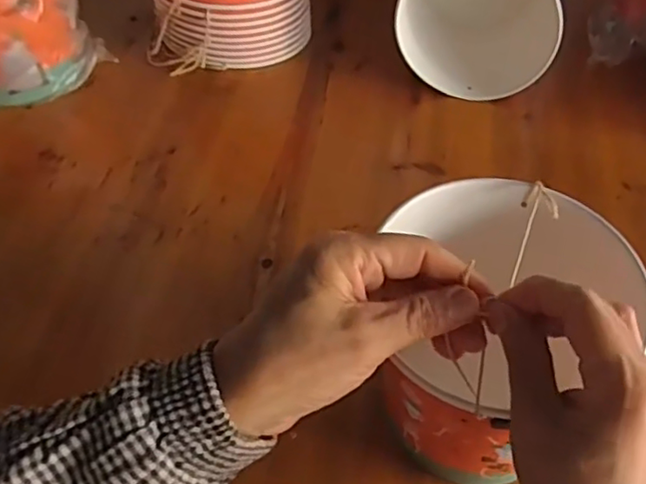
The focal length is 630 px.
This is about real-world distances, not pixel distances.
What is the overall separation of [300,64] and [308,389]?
1.745 ft

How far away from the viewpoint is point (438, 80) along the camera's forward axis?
0.68 metres

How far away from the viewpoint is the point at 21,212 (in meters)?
0.58

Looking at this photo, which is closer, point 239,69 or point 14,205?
point 14,205

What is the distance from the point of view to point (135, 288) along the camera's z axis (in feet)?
1.71

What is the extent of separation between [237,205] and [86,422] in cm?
33.5

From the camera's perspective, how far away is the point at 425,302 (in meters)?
0.27

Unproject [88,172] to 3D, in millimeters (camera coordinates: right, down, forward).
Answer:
(-201, -62, 615)

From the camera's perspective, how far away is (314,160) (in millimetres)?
611

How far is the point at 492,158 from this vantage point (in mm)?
610

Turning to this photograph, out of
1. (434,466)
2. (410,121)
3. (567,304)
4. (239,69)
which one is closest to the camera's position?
(567,304)

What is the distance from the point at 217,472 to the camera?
27.1 centimetres

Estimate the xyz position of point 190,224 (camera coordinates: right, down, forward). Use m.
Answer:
(-0.107, -0.015, 0.567)

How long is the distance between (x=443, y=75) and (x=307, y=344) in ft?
1.63

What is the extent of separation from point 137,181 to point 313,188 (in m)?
0.15

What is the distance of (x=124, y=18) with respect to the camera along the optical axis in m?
0.78

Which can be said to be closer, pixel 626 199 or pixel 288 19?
pixel 626 199

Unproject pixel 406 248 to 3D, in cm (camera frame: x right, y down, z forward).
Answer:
(3.8, 0.3, 27.4)

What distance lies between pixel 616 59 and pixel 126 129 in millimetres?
536

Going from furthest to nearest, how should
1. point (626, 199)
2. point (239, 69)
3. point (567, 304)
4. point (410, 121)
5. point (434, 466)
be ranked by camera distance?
point (239, 69) > point (410, 121) > point (626, 199) > point (434, 466) > point (567, 304)

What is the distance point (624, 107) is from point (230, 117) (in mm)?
425

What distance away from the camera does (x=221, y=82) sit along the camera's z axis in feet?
2.31
